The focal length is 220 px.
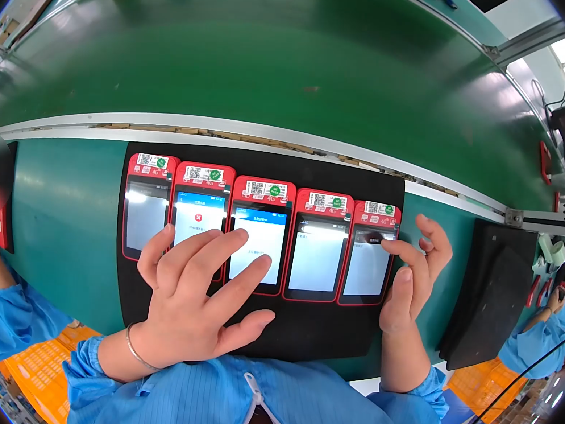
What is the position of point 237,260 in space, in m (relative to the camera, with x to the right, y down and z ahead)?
(-0.045, 0.049, 0.218)

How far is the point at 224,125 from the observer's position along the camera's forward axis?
0.237 m

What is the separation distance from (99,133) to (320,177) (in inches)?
12.36

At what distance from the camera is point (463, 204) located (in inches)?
10.75

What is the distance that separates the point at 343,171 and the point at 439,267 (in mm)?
154

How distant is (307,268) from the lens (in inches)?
8.81

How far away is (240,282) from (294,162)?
5.48 inches

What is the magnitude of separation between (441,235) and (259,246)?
18.8cm

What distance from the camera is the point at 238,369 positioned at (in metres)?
0.177

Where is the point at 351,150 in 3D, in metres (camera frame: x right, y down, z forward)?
(0.084, -0.074, 0.254)

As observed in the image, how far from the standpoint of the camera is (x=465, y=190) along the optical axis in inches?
10.94

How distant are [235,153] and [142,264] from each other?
14.9 cm

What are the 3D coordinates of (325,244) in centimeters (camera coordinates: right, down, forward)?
(4.3, 3.3, 22.3)

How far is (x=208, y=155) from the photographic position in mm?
234

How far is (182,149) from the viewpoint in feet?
0.769

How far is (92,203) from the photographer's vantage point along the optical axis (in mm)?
217

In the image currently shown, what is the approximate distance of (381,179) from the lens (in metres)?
0.246
